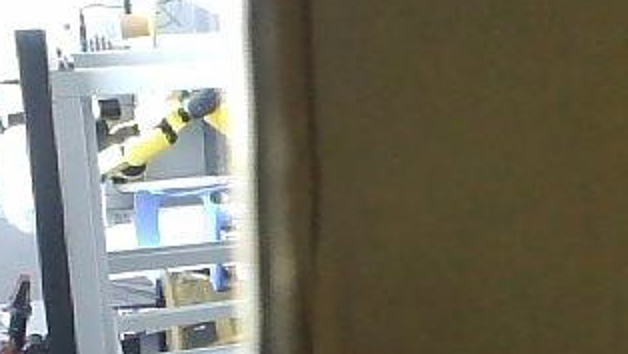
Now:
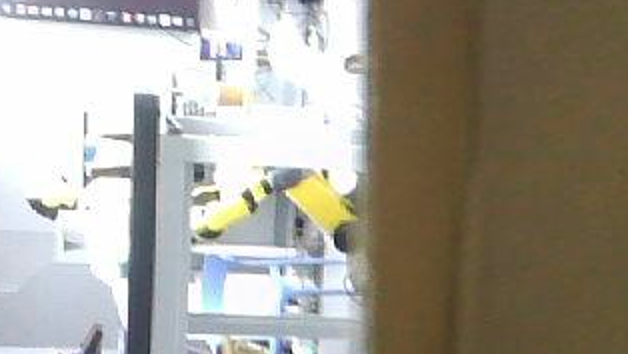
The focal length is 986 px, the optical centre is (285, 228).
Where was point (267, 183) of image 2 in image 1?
[183, 111]
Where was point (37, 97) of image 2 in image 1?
out of view
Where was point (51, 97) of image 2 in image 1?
out of view
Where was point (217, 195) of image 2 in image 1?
[135, 129]
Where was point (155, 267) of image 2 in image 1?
[64, 207]
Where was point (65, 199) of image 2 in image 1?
out of view
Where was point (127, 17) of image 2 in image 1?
out of view
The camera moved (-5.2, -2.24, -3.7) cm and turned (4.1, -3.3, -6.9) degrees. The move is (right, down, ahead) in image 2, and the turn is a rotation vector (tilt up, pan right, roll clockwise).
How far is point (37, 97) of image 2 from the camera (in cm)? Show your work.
Same point in image 1: out of view, so can't triangulate
Estimated depth ≈ 586.8 cm
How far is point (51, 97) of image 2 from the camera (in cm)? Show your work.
Same point in image 1: out of view, so can't triangulate
Estimated depth ≈ 588.5 cm
